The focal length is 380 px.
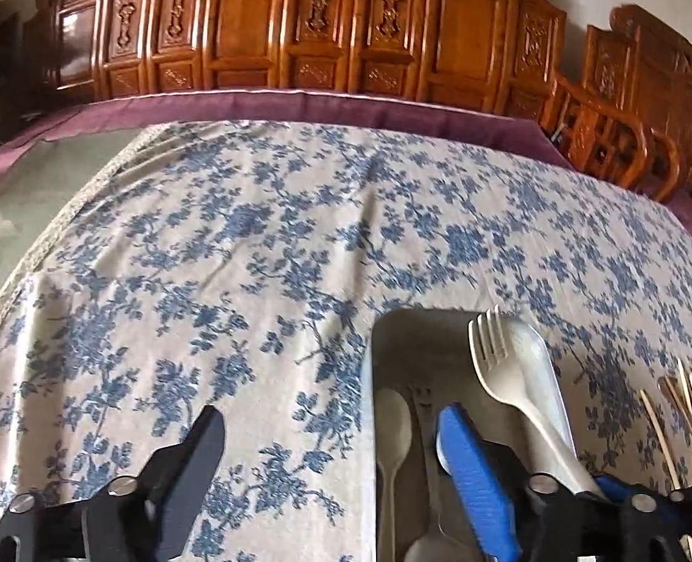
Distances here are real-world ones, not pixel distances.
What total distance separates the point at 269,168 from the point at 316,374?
304 mm

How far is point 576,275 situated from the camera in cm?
37.4

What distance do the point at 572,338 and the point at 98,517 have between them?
364 mm

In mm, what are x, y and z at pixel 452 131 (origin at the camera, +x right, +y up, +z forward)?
(286, 404, 927)

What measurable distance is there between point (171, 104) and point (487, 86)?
99.7 cm

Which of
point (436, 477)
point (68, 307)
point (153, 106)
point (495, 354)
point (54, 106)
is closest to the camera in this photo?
point (436, 477)

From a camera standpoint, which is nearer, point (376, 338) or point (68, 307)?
point (376, 338)

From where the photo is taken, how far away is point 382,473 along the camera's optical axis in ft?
0.648

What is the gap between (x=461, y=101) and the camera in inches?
43.40

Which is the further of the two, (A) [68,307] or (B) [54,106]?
(B) [54,106]

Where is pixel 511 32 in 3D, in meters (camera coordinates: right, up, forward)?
(0.544, 0.827, 0.954)

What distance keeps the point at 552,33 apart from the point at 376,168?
1061mm

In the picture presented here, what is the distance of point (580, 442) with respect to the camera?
23.1 cm

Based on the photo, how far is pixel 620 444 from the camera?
0.750 ft

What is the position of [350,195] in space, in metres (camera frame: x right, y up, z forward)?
(0.006, 0.098, 0.426)

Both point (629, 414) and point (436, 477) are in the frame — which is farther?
point (629, 414)

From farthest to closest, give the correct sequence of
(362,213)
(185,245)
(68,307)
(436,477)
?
(362,213), (185,245), (68,307), (436,477)

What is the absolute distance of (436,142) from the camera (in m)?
0.576

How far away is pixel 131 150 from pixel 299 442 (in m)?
0.516

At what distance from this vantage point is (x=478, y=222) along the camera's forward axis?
16.49 inches

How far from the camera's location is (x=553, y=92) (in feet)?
3.312

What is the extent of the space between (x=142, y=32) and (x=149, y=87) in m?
0.229

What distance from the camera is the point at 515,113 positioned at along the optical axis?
1.102 meters
